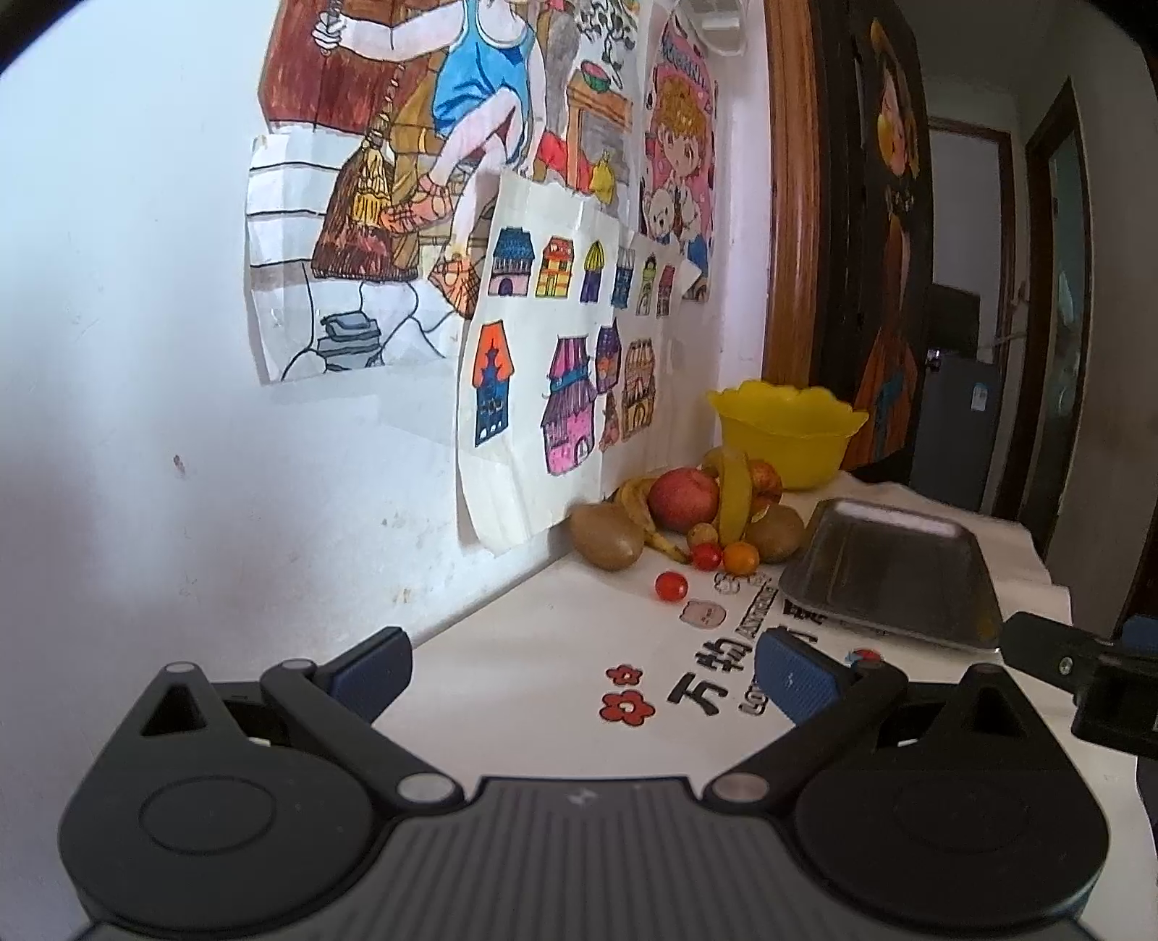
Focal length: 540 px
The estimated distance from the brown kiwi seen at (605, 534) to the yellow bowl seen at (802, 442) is 32 cm.
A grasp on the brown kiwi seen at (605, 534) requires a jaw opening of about 7 cm.
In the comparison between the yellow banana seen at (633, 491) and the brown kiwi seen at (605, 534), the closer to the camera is the brown kiwi.
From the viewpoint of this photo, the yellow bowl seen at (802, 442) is 60 cm away.
